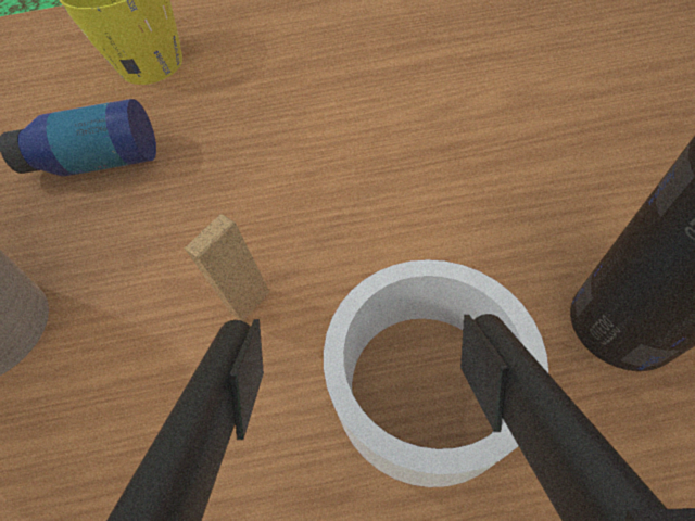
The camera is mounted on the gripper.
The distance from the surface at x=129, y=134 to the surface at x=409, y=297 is 9 inches.
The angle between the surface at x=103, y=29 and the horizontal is 83 degrees.
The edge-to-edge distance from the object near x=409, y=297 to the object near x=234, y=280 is 2 inches.
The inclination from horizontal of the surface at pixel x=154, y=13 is 83 degrees.
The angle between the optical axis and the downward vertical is 32 degrees.
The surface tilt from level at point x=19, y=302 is 83 degrees.
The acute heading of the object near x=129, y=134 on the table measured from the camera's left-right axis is 9 degrees.
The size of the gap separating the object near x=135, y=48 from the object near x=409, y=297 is 11 inches.
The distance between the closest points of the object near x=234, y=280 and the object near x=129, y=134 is 5 inches.
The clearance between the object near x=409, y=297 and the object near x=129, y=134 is 8 inches.
